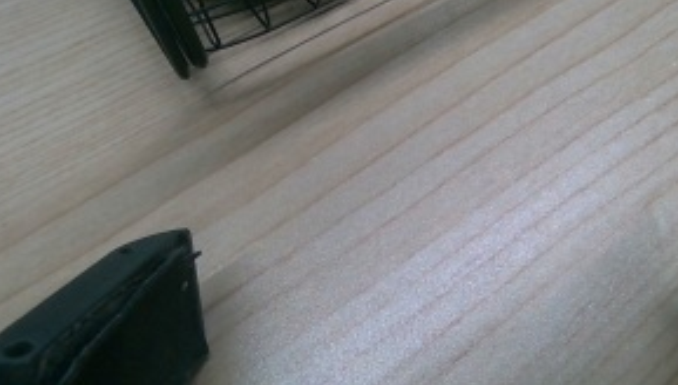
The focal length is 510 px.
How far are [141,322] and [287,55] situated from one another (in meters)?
0.084

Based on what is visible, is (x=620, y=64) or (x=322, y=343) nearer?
(x=322, y=343)

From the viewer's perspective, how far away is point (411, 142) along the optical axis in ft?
0.385

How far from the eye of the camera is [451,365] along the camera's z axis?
0.093 m

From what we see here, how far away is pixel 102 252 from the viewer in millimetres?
111

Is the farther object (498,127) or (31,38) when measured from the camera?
(31,38)

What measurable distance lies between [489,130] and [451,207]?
0.074 ft

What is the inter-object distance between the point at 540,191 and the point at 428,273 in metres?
0.032

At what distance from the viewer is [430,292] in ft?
0.328

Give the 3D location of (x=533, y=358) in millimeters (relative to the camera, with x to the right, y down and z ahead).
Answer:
(37, 31, 91)

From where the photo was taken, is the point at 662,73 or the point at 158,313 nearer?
the point at 158,313

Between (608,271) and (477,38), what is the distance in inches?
2.66

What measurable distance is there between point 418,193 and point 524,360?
41mm

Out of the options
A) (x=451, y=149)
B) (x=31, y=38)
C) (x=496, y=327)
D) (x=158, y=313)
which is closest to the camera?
(x=158, y=313)

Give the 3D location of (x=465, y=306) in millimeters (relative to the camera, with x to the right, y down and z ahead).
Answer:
(25, 23, 98)

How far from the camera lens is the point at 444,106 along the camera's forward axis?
0.121 metres

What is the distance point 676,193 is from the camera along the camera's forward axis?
10.4 cm

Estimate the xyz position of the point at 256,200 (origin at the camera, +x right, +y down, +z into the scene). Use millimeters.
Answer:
(-18, 2, 114)

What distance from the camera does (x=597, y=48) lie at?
0.413ft

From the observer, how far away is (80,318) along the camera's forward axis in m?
0.061

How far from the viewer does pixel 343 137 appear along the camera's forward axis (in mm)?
120

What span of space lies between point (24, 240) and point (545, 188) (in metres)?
0.113

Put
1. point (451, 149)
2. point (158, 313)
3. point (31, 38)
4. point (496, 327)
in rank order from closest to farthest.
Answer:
point (158, 313)
point (496, 327)
point (451, 149)
point (31, 38)
